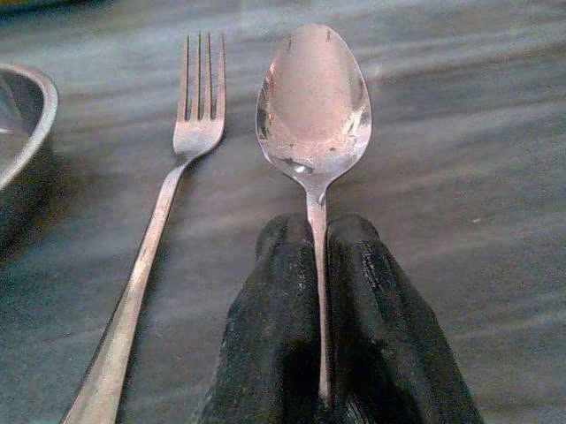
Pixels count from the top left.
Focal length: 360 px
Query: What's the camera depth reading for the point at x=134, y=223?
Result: 12.4 cm
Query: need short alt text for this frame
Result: Fork and spoon on a streaked surface
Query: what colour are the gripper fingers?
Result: The gripper fingers are black.
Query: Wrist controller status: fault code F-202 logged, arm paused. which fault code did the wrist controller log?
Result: Fault code F-202
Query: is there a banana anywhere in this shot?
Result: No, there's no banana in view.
